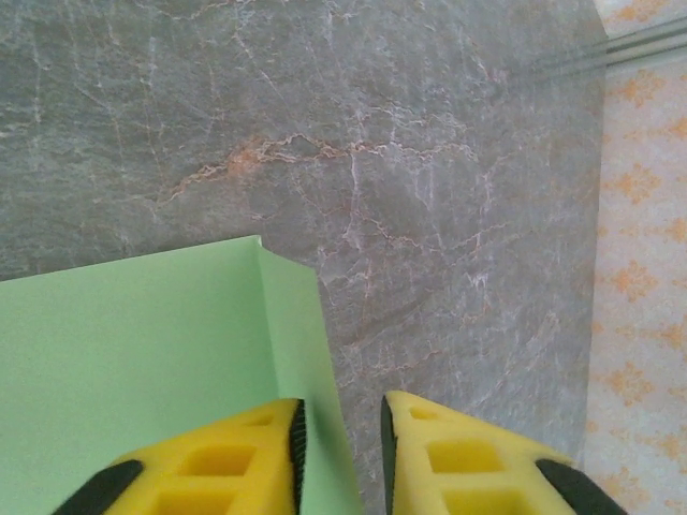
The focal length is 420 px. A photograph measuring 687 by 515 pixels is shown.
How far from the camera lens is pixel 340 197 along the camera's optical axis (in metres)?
0.193

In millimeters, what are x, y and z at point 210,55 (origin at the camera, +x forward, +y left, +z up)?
(144, 44, 70)

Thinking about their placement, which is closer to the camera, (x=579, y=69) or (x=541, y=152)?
(x=541, y=152)

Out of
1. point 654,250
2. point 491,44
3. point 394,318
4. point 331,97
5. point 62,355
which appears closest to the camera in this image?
point 62,355

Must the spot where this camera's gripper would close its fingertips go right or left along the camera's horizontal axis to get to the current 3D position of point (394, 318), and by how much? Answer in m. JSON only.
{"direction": "right", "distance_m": 0.029}

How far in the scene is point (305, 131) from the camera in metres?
0.177

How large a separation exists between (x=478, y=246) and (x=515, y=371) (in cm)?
13.1

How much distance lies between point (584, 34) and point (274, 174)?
0.507 m

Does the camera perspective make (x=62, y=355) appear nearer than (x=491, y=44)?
Yes

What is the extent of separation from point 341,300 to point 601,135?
544mm

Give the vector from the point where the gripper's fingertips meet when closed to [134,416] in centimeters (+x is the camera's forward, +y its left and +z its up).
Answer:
(3.0, 6.1, -1.2)

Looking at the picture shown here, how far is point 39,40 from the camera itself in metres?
0.109

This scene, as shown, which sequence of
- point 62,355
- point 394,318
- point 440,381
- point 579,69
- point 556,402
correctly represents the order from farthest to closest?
point 579,69 > point 556,402 > point 440,381 > point 394,318 > point 62,355

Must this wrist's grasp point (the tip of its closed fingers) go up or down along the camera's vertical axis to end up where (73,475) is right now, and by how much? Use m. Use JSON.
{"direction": "down", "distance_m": 0.025}

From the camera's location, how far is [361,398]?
0.209 meters

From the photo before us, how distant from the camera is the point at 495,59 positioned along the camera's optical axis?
31.4 centimetres

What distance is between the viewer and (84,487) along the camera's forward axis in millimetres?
60

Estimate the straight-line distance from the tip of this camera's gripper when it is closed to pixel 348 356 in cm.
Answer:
10.7

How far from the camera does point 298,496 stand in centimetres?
8.5

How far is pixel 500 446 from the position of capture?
0.066 meters

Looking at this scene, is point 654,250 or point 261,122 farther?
point 654,250

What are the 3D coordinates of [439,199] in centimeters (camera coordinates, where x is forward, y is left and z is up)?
(25.8, -6.2, 3.6)

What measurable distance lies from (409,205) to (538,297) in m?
0.228

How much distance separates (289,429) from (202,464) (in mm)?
16

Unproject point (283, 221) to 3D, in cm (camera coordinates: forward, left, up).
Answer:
(17.0, 2.2, 1.5)

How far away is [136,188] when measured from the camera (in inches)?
5.02

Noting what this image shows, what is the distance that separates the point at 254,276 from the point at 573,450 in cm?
52.9
